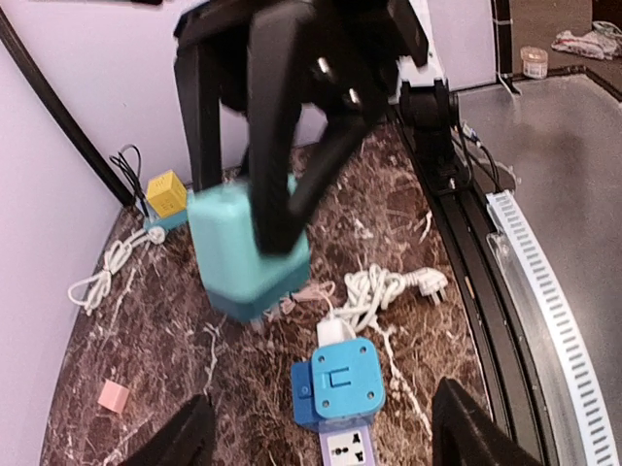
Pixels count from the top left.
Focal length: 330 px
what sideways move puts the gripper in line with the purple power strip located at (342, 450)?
Right by 0.035 metres.
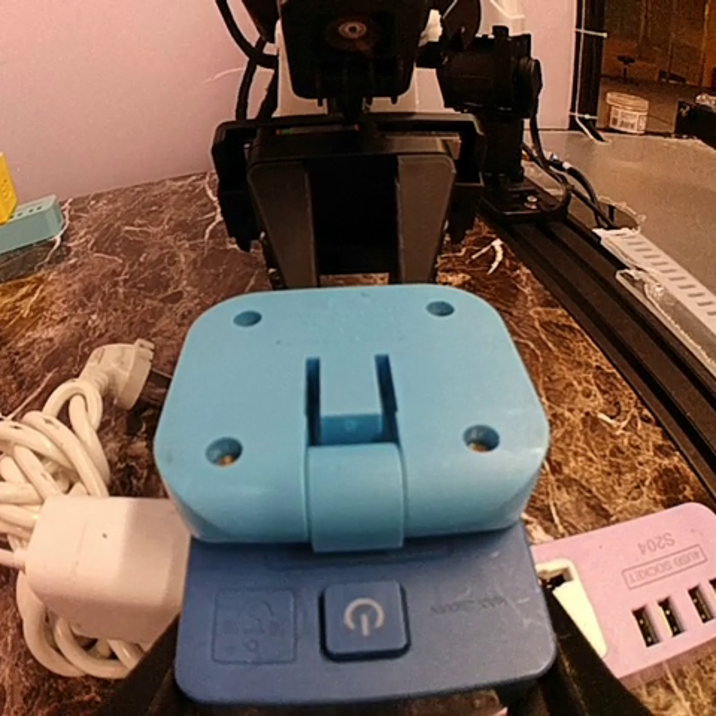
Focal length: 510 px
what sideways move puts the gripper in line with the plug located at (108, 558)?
Left by 0.049 metres.
